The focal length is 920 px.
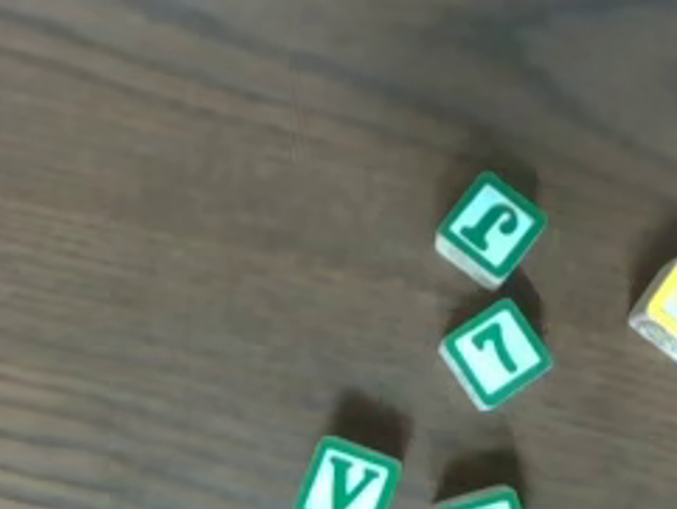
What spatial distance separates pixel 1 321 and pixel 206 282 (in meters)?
0.079

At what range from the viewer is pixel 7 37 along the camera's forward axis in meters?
0.394

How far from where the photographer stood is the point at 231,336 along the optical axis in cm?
36.2

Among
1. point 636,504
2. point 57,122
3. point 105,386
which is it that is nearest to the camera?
point 636,504

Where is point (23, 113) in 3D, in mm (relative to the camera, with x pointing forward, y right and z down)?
(387, -122, -55)

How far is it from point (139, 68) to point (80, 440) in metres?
0.148

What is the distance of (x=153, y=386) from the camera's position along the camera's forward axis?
0.360 m

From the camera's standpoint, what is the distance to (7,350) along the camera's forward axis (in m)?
0.368

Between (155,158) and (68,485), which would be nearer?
(68,485)

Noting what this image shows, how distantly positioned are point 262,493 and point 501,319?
4.43 inches

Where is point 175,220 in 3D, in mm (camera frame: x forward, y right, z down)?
(373, -62, -13)

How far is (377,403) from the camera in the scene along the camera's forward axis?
35.2 cm

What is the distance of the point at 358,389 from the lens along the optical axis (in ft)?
1.160

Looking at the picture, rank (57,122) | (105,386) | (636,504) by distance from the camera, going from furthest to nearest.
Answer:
(57,122) → (105,386) → (636,504)

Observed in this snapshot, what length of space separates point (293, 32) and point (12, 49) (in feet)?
0.367

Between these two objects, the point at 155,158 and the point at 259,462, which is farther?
the point at 155,158

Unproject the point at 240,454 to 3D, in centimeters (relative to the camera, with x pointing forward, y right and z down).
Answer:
(35.2, -3.6, 7.6)

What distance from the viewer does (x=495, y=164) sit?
368 millimetres

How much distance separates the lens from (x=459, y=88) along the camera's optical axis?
0.375m

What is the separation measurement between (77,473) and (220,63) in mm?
170

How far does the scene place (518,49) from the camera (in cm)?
37.7

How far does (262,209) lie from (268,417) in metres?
0.082

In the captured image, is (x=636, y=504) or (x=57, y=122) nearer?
(x=636, y=504)
